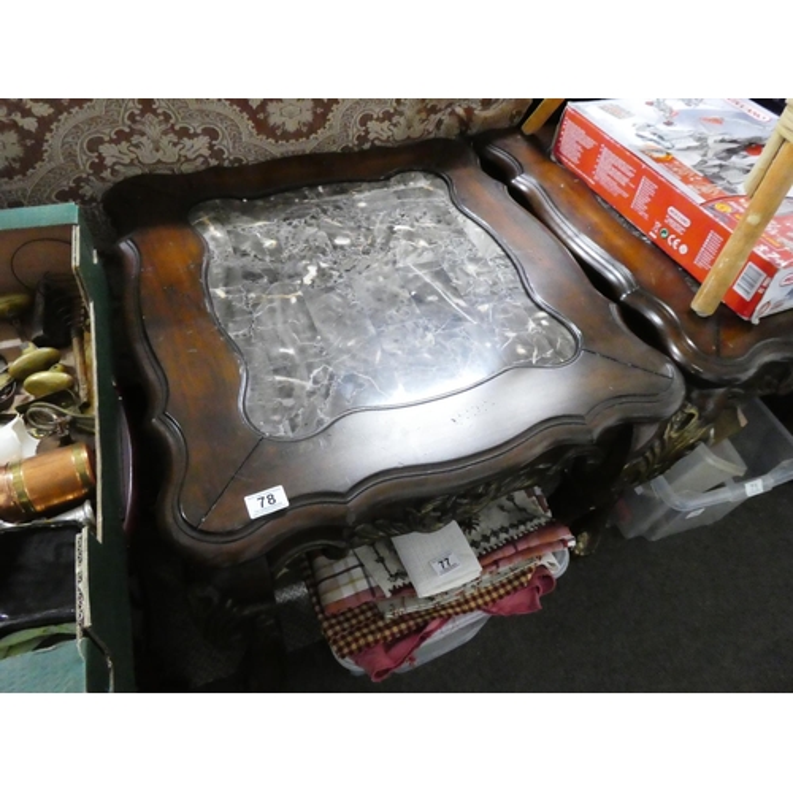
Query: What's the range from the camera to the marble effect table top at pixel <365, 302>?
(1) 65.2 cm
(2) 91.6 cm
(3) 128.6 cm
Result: (2) 91.6 cm
